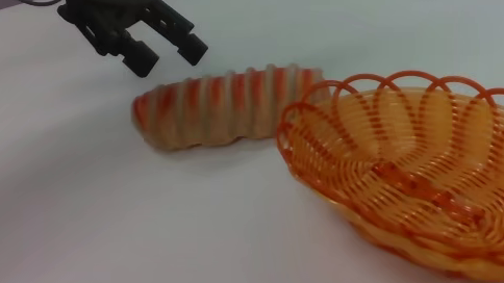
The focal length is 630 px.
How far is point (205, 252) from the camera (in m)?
0.361
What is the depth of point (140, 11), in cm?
47.4
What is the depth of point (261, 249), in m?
0.358
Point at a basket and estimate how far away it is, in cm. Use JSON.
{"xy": [434, 169], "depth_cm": 38.1}
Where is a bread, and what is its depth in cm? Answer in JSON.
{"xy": [227, 103], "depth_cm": 45.0}
